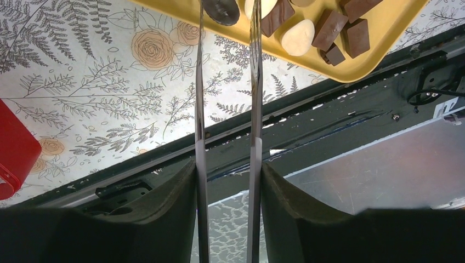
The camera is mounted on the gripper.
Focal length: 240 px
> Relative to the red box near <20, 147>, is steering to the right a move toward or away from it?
Away from.
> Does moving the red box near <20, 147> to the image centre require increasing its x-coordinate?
Yes.
